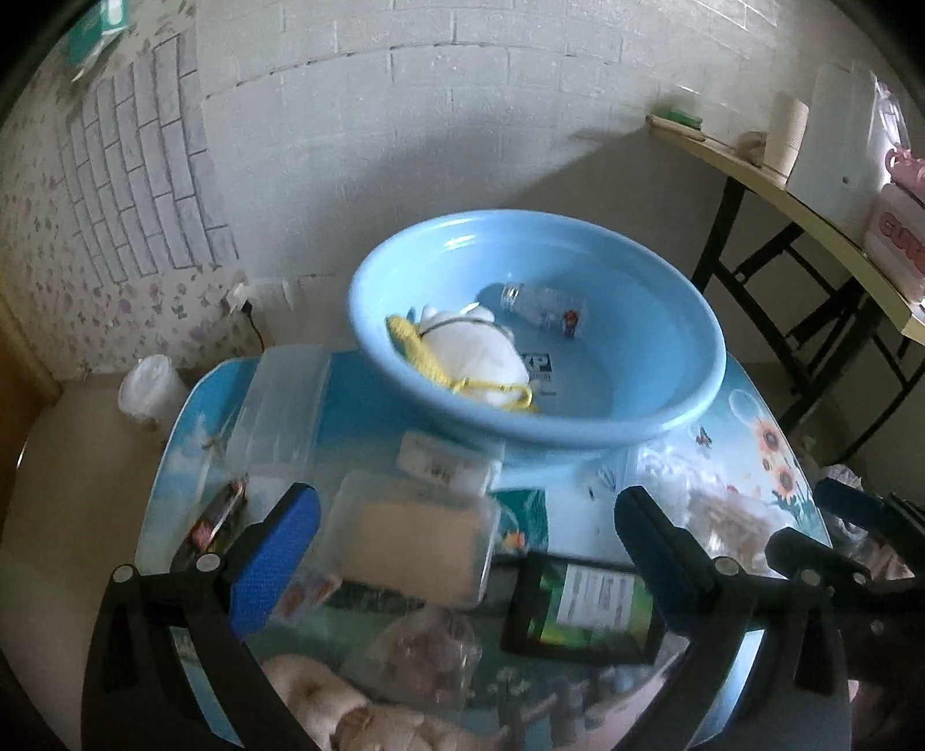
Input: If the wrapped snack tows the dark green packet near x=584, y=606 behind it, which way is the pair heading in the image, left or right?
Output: left
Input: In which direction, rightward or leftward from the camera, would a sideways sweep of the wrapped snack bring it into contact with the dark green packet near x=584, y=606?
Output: rightward
